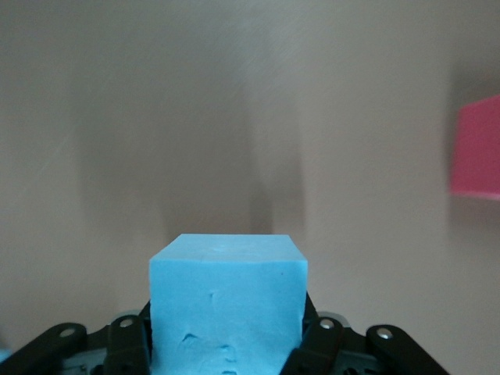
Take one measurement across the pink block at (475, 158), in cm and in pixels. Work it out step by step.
Actual size ≈ 6.1 cm
Edge pixels: (475, 102), (475, 196)
Size in the image = 196 - 102 = 94 px
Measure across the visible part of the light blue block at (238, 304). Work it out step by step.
Actual size ≈ 5.5 cm
Edge pixels: (151, 304), (304, 304)
Size in the image = 304 - 151 = 153 px
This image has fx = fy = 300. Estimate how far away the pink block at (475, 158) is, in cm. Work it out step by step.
Depth = focal length × actual size / size in the image = 300 × 6.1 / 94 = 19.5 cm
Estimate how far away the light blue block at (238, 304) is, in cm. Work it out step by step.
Depth = focal length × actual size / size in the image = 300 × 5.5 / 153 = 10.8 cm
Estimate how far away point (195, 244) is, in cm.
13.9
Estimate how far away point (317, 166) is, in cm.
20.3
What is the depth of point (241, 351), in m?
0.109
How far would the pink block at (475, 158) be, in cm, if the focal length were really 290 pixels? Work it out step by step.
Depth = focal length × actual size / size in the image = 290 × 6.1 / 94 = 18.8 cm
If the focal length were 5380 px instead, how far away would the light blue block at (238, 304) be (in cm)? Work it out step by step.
Depth = focal length × actual size / size in the image = 5380 × 5.5 / 153 = 193.4 cm
